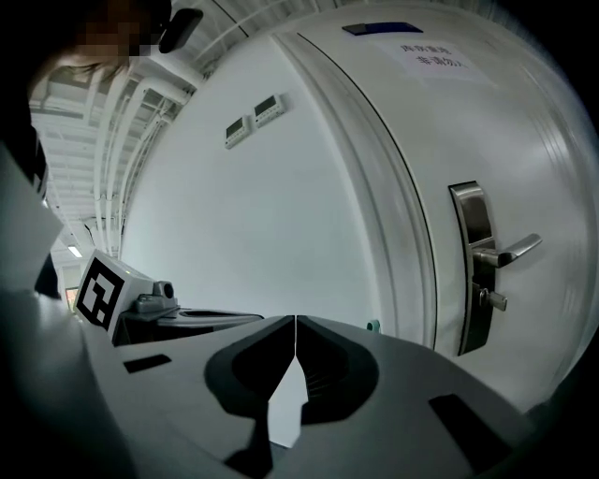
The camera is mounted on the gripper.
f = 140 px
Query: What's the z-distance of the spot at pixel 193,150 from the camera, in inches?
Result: Its depth is about 16.8 inches.
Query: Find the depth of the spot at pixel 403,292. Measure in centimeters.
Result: Roughly 18.4 centimeters.
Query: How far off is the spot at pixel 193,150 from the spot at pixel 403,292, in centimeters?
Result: Approximately 77.1 centimeters.
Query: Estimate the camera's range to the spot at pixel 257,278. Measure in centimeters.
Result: Around 30.9 centimeters.
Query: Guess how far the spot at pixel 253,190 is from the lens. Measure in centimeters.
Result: Estimated at 30.7 centimeters.
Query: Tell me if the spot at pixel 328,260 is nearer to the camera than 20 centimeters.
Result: no
